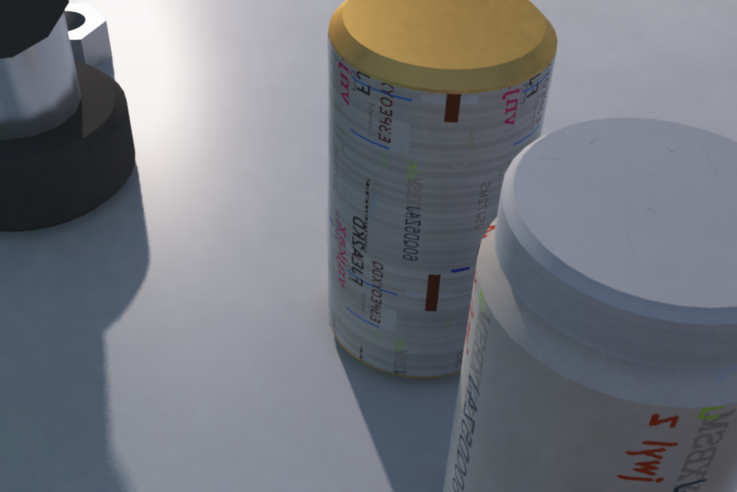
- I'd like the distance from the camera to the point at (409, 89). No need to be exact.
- 242 millimetres
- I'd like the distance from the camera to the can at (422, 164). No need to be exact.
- 256 millimetres
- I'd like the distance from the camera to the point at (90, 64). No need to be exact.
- 464 millimetres
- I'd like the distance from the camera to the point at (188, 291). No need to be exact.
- 349 millimetres
